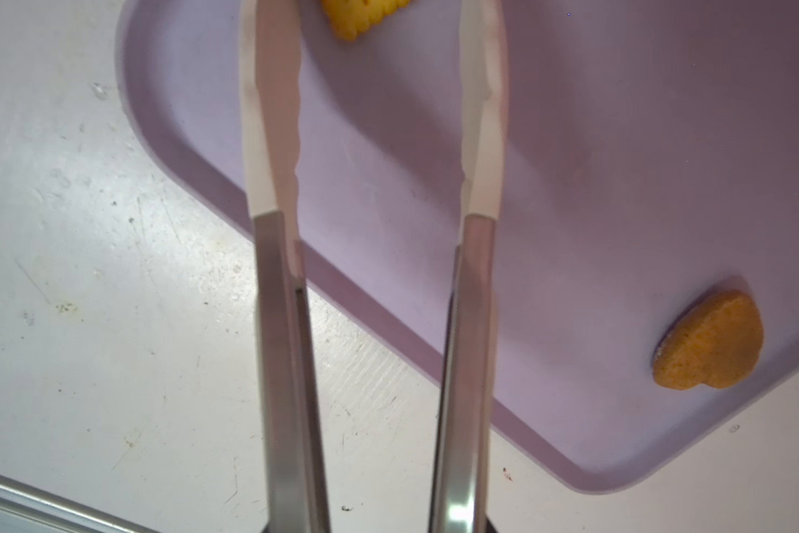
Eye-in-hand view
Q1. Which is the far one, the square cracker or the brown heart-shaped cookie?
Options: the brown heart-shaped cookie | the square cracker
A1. the brown heart-shaped cookie

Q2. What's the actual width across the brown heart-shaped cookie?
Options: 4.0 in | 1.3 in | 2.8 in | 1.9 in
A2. 1.9 in

